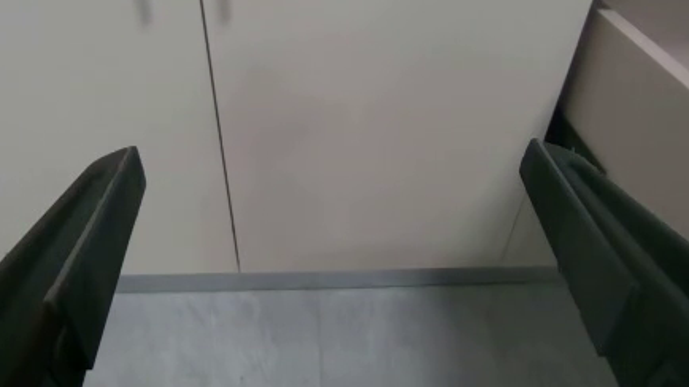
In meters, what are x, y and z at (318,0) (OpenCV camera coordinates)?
(-0.027, -0.197, 0.518)

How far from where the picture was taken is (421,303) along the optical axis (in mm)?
905

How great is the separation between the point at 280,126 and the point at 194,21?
0.161 meters

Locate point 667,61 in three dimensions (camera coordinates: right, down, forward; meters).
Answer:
(0.296, -0.122, 0.492)

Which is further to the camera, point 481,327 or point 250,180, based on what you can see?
point 481,327

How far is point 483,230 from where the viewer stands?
0.786 metres

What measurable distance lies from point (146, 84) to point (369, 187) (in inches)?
12.43

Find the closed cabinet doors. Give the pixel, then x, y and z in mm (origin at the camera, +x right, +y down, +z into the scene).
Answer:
[315, 83], at (-34, -126, 583)

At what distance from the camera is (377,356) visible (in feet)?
2.703

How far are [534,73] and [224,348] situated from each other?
60.2cm

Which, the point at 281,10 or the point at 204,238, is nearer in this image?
the point at 281,10

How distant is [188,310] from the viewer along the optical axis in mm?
867

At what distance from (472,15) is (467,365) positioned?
0.535 metres

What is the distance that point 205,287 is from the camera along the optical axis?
890 mm

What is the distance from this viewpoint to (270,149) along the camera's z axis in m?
0.641

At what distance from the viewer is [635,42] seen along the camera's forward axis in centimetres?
52.4

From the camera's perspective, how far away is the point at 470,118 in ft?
2.102

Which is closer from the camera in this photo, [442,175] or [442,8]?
[442,8]
